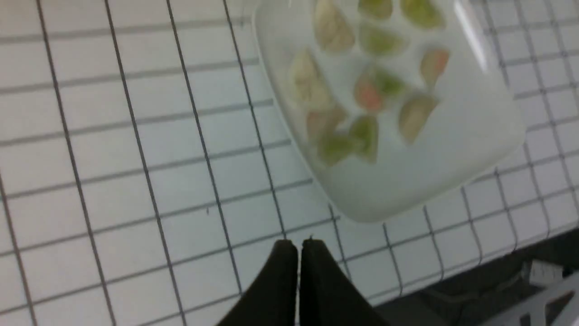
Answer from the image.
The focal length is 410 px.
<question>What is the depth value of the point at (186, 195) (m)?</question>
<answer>Its depth is about 0.322 meters.</answer>
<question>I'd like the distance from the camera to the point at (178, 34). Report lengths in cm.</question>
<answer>Estimated at 33.9 centimeters.</answer>
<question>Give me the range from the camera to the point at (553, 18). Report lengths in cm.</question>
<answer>About 49.0 centimeters from the camera.</answer>
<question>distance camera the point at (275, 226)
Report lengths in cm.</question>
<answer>34.2 centimeters.</answer>
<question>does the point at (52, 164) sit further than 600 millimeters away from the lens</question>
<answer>nope</answer>
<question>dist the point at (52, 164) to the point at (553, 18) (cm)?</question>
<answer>approx 55.2 centimeters</answer>
